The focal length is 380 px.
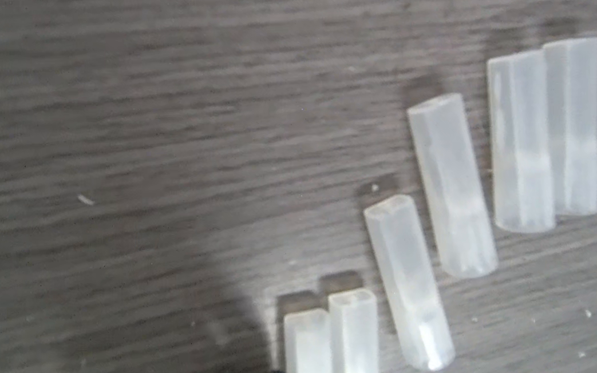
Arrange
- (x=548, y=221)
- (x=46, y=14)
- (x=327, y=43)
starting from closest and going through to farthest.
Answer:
(x=46, y=14) → (x=327, y=43) → (x=548, y=221)

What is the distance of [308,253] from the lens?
0.303 feet

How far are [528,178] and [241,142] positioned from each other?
0.071m

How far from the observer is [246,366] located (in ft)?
0.307

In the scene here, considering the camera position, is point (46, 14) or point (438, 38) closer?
point (46, 14)

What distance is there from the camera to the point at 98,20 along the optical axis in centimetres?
6.5

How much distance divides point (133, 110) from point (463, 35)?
0.075m

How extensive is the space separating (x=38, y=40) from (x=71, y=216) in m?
0.031

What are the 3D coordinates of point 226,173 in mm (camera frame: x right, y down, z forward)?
(-16, -3, 81)

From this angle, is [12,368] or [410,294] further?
[410,294]

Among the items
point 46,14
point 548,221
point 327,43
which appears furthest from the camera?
point 548,221

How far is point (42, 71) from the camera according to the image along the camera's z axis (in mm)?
63

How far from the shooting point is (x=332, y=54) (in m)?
0.083

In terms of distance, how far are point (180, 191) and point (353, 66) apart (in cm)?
4.5

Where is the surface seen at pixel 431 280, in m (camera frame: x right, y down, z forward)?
(0.033, 0.022, 0.104)

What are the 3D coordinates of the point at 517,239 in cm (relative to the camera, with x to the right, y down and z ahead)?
(5.9, 1.4, 11.7)

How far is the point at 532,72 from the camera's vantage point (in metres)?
0.100

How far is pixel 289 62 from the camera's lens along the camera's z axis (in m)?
0.080

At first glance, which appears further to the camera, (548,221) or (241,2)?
(548,221)

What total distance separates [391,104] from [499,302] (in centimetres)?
6.7

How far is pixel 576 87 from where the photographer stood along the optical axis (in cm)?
10.5

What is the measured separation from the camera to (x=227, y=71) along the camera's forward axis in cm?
7.6
